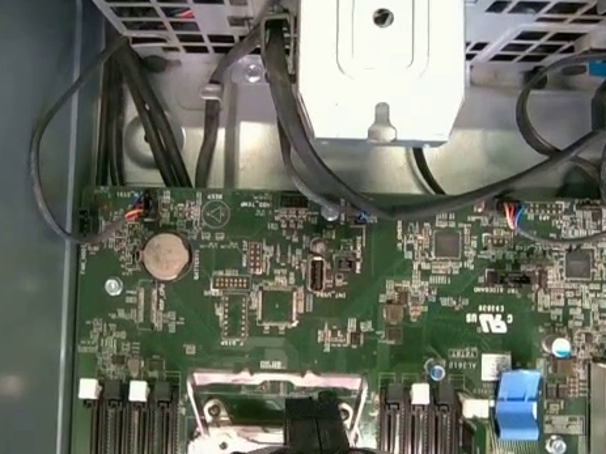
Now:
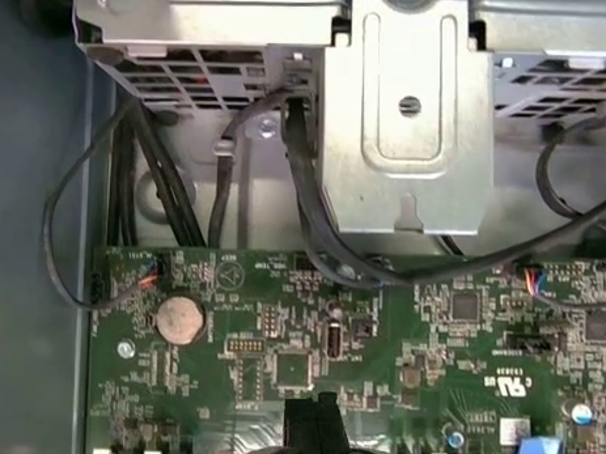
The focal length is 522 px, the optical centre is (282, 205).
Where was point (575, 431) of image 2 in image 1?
[555, 366]
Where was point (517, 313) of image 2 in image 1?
[498, 251]
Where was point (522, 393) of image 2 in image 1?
[504, 329]
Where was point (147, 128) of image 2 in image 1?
[134, 69]
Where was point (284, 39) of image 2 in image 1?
out of view
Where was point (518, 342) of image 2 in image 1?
[499, 277]
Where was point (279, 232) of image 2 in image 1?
[265, 174]
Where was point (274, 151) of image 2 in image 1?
[260, 96]
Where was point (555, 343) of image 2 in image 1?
[536, 280]
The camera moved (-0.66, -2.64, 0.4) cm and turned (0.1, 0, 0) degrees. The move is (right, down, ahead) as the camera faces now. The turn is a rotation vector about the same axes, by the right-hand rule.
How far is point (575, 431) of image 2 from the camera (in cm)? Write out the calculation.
Same point in image 1: (555, 366)
Lens distortion: small
With the camera's turn undone = (555, 366) rotated by (-0.1, 0, 0) degrees = (555, 367)
Parallax in y = 367 - 431 = -64 px
Pixels from centre = 367 - 205 = 162 px
Depth = (focal length · move down - pixels from centre · move ahead) / parallax = (522 · (-2.64) - 162 · 0.4) / (-64) = (-1378.08 - 64.8) / (-64) = -1442.88 / (-64) = 22.5 cm
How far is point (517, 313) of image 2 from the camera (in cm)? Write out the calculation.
Same point in image 1: (498, 251)
Lens distortion: small
With the camera's turn undone = (498, 251) rotated by (-0.1, 0, 0) degrees = (498, 252)
Parallax in y = 252 - 313 = -61 px
Pixels from centre = 252 - 205 = 47 px
Depth = (focal length · move down - pixels from centre · move ahead) / parallax = (522 · (-2.64) - 47 · 0.4) / (-61) = (-1378.08 - 18.8) / (-61) = -1396.88 / (-61) = 22.9 cm
